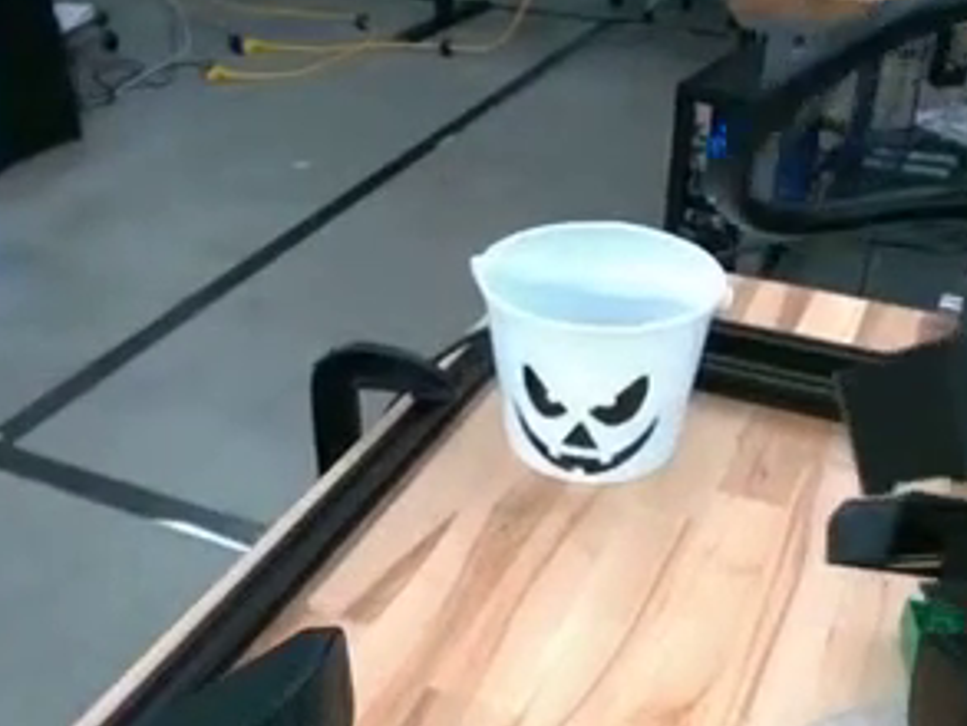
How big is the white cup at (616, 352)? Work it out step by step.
Actual span ≈ 16.7 cm
Edges: (589, 223), (643, 475)
Span in pixels = √((643 - 589)² + (475 - 223)²) = 258 px
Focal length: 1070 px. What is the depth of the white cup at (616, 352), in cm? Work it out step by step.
Distance = focal length × actual span / span in pixels = 1070 × 16.7 / 258 = 69.3 cm
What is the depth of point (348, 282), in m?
2.770
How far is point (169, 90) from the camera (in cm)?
394.5
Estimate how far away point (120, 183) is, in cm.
327.7
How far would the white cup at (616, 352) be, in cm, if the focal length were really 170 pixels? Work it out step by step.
Distance = focal length × actual span / span in pixels = 170 × 16.7 / 258 = 11.0 cm
